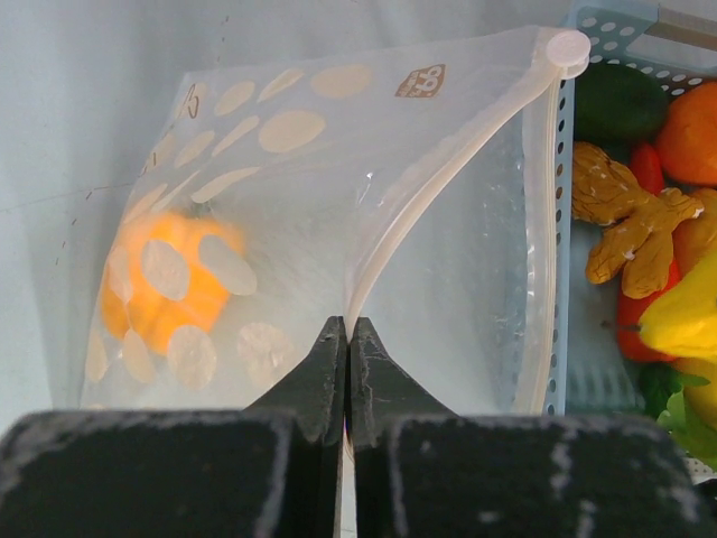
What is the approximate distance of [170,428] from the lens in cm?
3.4

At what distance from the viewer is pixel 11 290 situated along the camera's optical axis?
11.29 inches

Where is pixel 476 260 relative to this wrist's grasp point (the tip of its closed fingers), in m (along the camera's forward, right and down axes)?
(0.206, 0.089, -0.025)

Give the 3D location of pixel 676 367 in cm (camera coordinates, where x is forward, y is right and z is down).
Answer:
(33.5, 22.2, 6.9)

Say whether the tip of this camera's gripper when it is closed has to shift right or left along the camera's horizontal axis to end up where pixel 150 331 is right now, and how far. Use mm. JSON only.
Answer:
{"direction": "left", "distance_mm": 109}

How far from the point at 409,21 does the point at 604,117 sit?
0.161 meters

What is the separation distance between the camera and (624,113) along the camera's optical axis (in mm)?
344

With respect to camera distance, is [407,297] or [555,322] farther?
[407,297]

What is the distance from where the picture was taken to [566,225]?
0.948ft

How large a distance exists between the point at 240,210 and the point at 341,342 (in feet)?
0.476

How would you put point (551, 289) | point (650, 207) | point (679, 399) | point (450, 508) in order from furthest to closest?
point (650, 207), point (679, 399), point (551, 289), point (450, 508)

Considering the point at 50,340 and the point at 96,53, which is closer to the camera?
the point at 50,340

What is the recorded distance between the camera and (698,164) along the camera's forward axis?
1.153 ft

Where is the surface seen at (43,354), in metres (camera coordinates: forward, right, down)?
(0.286, -0.190, 0.052)

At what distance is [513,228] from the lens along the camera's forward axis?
1.197ft

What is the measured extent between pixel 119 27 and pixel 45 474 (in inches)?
14.46

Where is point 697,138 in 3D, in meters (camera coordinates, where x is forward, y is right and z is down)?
(0.347, 0.246, -0.095)

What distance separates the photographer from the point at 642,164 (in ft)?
1.218

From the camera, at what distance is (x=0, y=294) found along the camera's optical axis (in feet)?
0.937

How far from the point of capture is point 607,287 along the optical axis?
36.4cm

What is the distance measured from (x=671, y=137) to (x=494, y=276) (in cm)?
17.0

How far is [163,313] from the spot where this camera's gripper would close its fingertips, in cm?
14.1

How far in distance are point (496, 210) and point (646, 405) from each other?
6.86 inches

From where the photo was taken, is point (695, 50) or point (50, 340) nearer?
point (50, 340)

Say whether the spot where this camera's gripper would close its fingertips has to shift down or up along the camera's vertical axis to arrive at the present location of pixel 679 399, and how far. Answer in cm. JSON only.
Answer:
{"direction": "down", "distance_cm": 6.3}

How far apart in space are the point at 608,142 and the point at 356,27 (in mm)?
207

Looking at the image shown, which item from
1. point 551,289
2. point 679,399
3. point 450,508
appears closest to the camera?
point 450,508
